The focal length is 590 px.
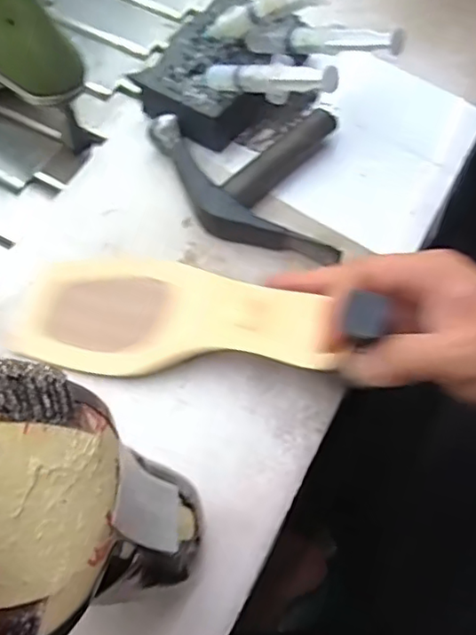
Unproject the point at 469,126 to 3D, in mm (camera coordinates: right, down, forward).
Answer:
(186, -152, 475)

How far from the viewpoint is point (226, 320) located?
36.3cm

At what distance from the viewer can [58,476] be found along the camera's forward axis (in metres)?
0.172

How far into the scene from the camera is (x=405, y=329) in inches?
11.83

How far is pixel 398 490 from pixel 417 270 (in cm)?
28.1

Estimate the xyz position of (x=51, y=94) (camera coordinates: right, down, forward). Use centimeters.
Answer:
(-14.4, -17.1, 47.8)

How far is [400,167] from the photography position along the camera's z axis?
0.463 m

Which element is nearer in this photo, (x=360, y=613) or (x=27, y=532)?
(x=27, y=532)

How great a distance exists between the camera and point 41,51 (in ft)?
1.495

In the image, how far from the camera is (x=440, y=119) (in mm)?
483

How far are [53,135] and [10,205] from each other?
84mm

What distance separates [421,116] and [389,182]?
7.6cm

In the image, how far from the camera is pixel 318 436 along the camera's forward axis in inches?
14.03

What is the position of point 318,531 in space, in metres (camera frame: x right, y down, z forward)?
(0.072, 0.192, 0.517)

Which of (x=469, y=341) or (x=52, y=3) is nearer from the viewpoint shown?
(x=469, y=341)

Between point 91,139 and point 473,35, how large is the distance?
1.154 feet

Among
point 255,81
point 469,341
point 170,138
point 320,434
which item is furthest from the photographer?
point 170,138

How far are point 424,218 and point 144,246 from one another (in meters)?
0.206

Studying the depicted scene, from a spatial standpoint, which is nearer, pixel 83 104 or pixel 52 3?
pixel 83 104

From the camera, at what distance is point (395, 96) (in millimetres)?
491

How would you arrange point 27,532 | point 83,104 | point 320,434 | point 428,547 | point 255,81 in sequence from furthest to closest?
point 83,104 → point 428,547 → point 255,81 → point 320,434 → point 27,532

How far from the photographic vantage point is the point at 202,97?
45.2 centimetres

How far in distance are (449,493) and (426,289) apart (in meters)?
0.279
